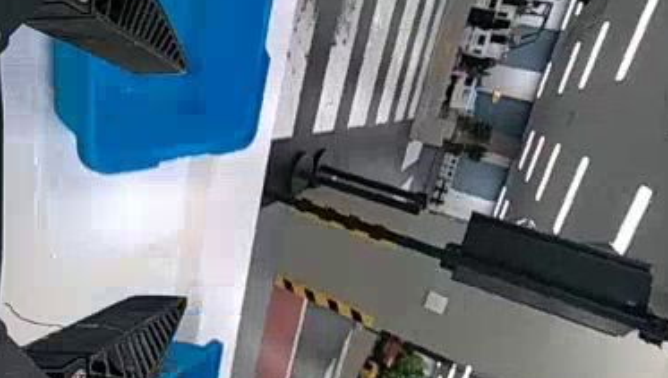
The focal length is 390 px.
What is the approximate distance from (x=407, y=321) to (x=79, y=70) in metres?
2.643

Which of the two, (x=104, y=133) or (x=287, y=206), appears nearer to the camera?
(x=104, y=133)

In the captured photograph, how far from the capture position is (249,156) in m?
0.643

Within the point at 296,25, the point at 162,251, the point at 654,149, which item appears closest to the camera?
the point at 162,251

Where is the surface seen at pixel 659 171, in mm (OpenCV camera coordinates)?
(2980, -166, 3558)

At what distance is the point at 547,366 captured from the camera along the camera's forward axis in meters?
2.360

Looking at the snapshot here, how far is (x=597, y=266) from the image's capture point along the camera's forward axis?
1.581m

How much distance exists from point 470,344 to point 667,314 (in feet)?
3.902

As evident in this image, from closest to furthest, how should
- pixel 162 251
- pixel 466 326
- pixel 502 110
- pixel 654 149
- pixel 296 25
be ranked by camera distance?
pixel 162 251 → pixel 296 25 → pixel 466 326 → pixel 654 149 → pixel 502 110

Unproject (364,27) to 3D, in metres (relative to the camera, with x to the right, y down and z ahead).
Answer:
(0.239, -1.281, 3.055)

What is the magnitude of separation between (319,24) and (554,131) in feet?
25.730

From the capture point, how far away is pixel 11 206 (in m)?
0.319

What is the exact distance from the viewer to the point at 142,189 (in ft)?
1.467

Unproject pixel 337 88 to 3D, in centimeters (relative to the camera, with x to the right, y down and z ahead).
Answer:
(2.5, -76.7, 294.9)

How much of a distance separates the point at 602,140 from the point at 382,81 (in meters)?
3.497

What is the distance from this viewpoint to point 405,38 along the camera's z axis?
169.25 inches

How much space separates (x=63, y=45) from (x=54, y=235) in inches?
7.10

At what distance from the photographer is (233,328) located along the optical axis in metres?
0.797

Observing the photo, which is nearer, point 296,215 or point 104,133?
point 104,133

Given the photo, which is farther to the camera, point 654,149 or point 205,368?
point 654,149

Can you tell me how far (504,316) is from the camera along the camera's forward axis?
2405 mm

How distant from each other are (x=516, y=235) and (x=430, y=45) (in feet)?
15.859

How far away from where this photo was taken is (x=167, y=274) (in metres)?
0.540
